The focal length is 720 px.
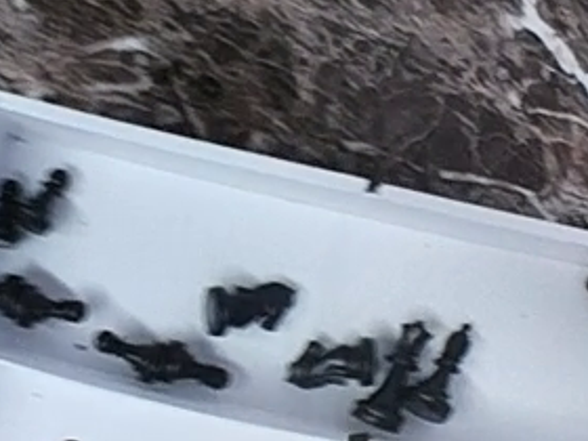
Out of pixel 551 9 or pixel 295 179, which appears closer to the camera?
pixel 295 179

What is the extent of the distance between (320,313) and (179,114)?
90 millimetres

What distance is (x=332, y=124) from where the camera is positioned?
10.65 inches

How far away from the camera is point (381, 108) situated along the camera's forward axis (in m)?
0.274

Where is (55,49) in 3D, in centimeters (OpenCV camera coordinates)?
(-9.1, -6.4, 25.8)

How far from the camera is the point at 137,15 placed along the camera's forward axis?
26.4cm

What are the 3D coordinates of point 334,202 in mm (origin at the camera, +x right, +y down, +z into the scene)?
(14, -6, 250)

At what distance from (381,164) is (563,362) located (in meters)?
0.107

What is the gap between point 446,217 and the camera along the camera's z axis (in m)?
0.239

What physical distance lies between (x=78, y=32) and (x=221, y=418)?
153mm

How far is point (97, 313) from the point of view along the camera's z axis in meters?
0.246

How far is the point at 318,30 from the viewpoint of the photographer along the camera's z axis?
27.4 cm

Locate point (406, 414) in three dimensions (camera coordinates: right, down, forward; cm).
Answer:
(4.2, 7.1, 25.8)

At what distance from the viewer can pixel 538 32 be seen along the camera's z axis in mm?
287

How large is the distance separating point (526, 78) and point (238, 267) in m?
0.140

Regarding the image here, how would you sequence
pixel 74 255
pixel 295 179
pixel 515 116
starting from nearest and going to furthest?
pixel 295 179 < pixel 74 255 < pixel 515 116

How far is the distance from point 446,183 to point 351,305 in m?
0.060

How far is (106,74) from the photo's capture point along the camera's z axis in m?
0.260

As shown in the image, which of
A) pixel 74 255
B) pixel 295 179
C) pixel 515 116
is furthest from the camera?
pixel 515 116

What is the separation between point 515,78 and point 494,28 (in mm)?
23

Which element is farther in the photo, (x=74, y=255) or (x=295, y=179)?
(x=74, y=255)

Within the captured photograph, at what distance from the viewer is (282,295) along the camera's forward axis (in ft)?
0.826

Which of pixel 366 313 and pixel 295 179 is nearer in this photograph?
pixel 295 179
